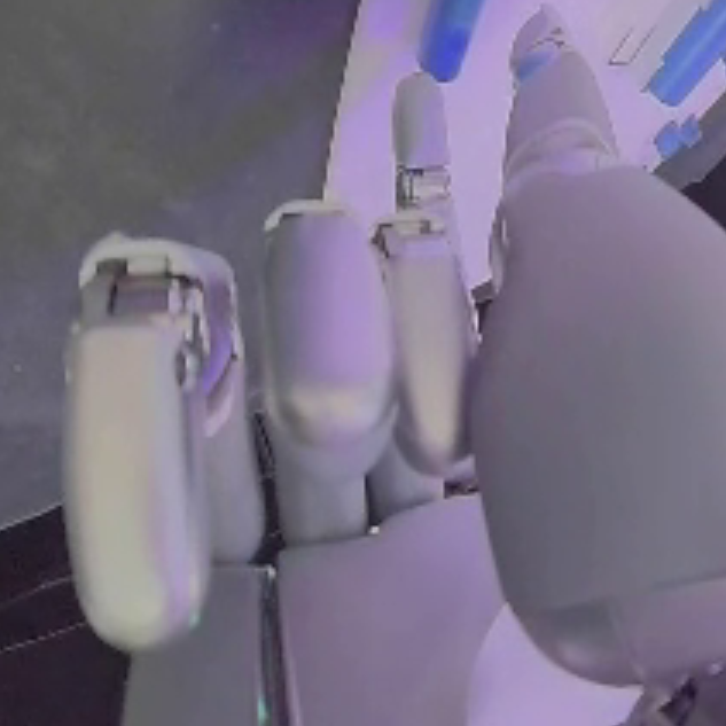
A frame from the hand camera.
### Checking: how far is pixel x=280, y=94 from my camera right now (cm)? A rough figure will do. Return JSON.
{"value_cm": 13}

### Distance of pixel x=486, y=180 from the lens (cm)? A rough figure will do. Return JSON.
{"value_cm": 23}

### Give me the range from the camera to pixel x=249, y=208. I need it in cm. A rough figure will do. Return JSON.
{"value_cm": 17}

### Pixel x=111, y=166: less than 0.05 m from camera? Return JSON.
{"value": false}

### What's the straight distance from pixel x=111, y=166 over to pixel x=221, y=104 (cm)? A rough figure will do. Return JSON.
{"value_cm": 4}

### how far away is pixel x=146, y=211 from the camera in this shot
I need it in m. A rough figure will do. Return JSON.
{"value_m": 0.15}

